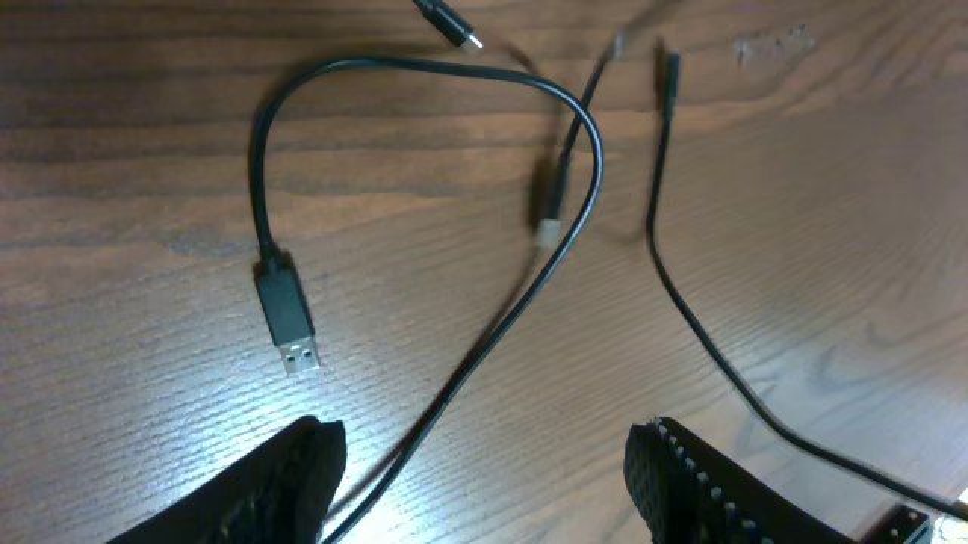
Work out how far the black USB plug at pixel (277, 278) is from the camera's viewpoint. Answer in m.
roughly 0.183 m
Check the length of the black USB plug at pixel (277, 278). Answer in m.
roughly 0.045 m
